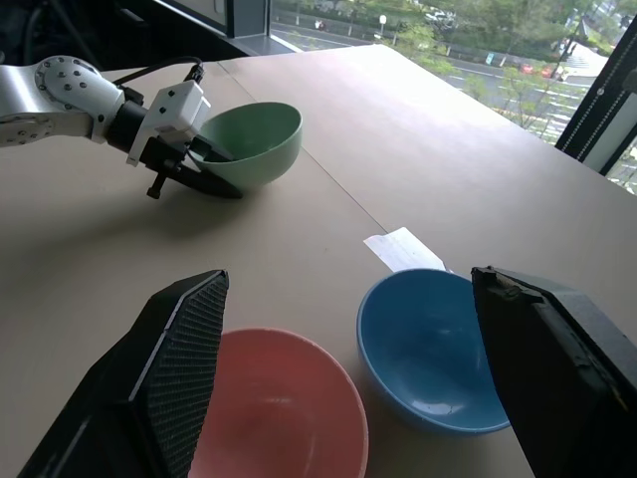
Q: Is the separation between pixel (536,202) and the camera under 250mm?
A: No.
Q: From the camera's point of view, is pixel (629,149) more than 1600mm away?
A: No.
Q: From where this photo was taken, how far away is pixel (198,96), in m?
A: 0.357
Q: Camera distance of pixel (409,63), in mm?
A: 825
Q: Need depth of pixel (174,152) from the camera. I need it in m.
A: 0.374
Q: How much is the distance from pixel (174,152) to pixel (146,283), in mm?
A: 126
